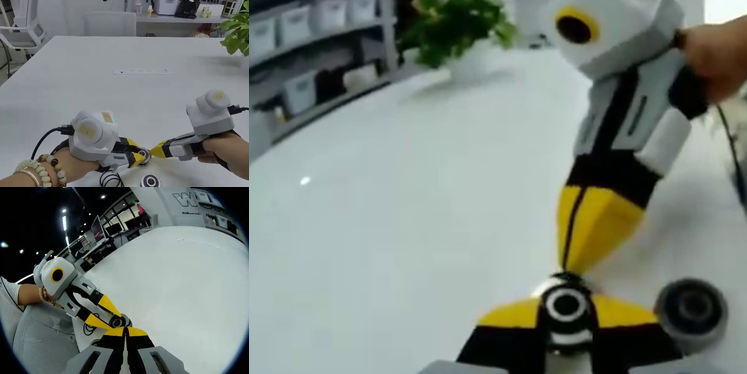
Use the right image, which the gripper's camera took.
Estimate how far from the lens point x=471, y=212 is. Give it in cm. Answer: Its depth is about 22.8cm.
Does point x=712, y=14 or the wheel at x=566, y=307 sit farther from the camera? Answer: Point x=712, y=14 is the more distant one.
Tell me how far into the scene point x=566, y=130 sits, measured from the camera. Give it in cm. Answer: Depth: 34.4cm.
Is point x=659, y=238 farther from the camera than point x=609, y=328? Reply YES or NO. Answer: YES
